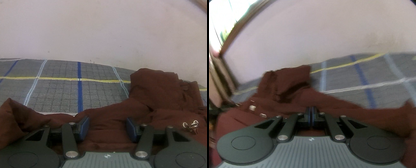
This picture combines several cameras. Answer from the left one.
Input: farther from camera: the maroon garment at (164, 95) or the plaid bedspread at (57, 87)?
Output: The plaid bedspread.
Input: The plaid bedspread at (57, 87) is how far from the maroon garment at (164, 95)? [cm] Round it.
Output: 21 centimeters.
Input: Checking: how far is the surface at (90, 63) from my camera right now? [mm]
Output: 367 millimeters.
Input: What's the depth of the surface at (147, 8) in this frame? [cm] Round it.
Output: 30 centimeters.
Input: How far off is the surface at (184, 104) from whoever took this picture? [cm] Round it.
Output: 19 centimeters.
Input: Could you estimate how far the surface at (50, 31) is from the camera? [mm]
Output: 313 millimeters.
